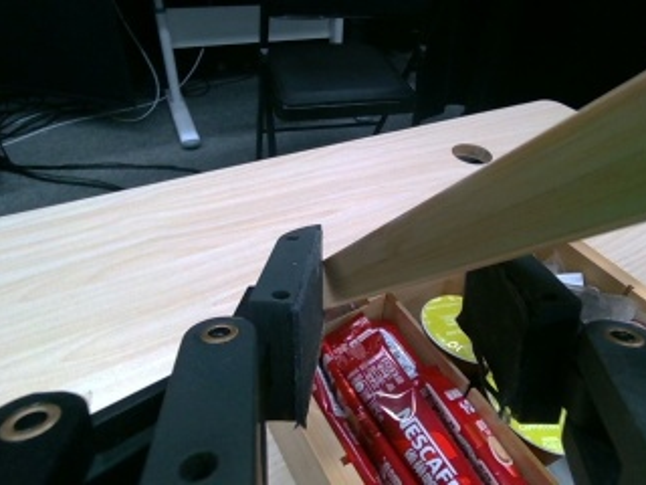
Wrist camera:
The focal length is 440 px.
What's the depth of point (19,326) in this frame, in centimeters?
32 centimeters.
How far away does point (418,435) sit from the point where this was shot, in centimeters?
18 centimeters.
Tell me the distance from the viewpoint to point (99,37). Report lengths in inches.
61 inches.
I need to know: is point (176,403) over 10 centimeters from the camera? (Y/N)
N.
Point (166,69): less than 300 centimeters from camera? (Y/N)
Y.
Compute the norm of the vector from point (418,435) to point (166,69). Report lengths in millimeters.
2011 millimeters.
